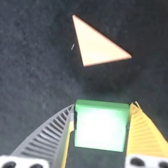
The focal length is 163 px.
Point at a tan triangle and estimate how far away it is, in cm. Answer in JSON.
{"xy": [96, 45], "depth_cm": 13.3}
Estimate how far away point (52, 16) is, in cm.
11.7
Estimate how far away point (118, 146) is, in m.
0.130
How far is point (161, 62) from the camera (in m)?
0.149
